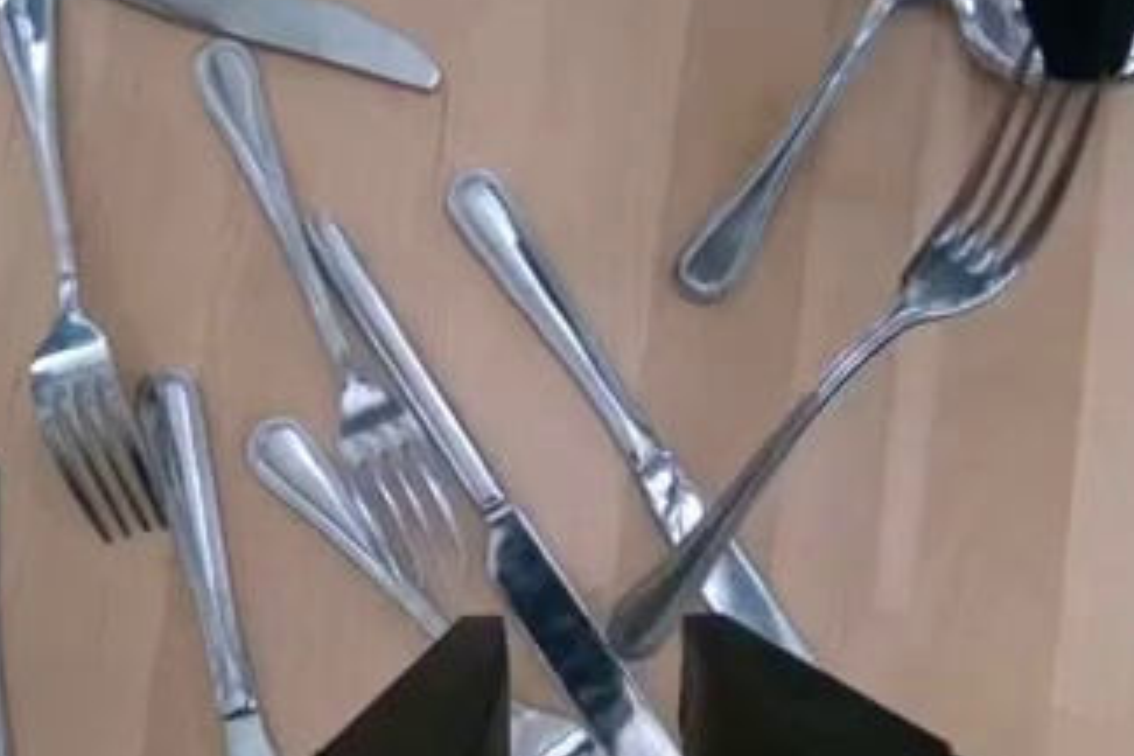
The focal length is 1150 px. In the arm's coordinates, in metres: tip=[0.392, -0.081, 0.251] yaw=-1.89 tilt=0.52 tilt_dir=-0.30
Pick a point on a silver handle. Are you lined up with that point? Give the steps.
Silver handle: at (229, 85)
Going straight down, the gripper lands at: (520, 673)
Gap right in the picture ≈ -0.095 m
Gap up in the picture ≈ 0.190 m
Picture right, in the arm's axes = (cos(yaw), sin(yaw)) = (cos(-1.89), sin(-1.89)) = (-0.314, -0.949)
Picture up, in the arm's axes = (-sin(yaw), cos(yaw)) = (0.949, -0.314)
Move = gap right × picture right + gap up × picture up = -0.095 × (-0.314, -0.949) + 0.190 × (0.949, -0.314) = (0.210, 0.030) m
New position = tip + move = (0.392, -0.081) + (0.210, 0.030) = (0.602, -0.051) m
Distance to move = √(0.210² + 0.030²) = 0.212 m
Lined up (within 0.02 m)? 0.212 ≥ 0.02, so no
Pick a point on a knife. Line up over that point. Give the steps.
Knife: at (229, 5)
Going straight down, the gripper lands at: (520, 673)
Gap right in the picture ≈ -0.096 m
Gap up in the picture ≈ 0.217 m
Picture right, in the arm's axes = (cos(yaw), sin(yaw)) = (cos(-1.89), sin(-1.89)) = (-0.314, -0.949)
Picture up, in the arm's axes = (-sin(yaw), cos(yaw)) = (0.949, -0.314)
Move = gap right × picture right + gap up × picture up = -0.096 × (-0.314, -0.949) + 0.217 × (0.949, -0.314) = (0.236, 0.023) m
New position = tip + move = (0.392, -0.081) + (0.236, 0.023) = (0.628, -0.058) m
Distance to move = √(0.236² + 0.023²) = 0.237 m
Lined up to begin with (within 0.02 m)? 0.237 ≥ 0.02, so no
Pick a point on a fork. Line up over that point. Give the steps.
Fork: at (82, 407)
Going straight down, the gripper lands at: (520, 673)
Gap right in the picture ≈ -0.138 m
Gap up in the picture ≈ 0.082 m
Picture right, in the arm's axes = (cos(yaw), sin(yaw)) = (cos(-1.89), sin(-1.89)) = (-0.314, -0.949)
Picture up, in the arm's axes = (-sin(yaw), cos(yaw)) = (0.949, -0.314)
Move = gap right × picture right + gap up × picture up = -0.138 × (-0.314, -0.949) + 0.082 × (0.949, -0.314) = (0.121, 0.105) m
New position = tip + move = (0.392, -0.081) + (0.121, 0.105) = (0.513, 0.024) m
Distance to move = √(0.121² + 0.105²) = 0.160 m
Lined up to begin with (within 0.02 m)? 0.160 ≥ 0.02, so no
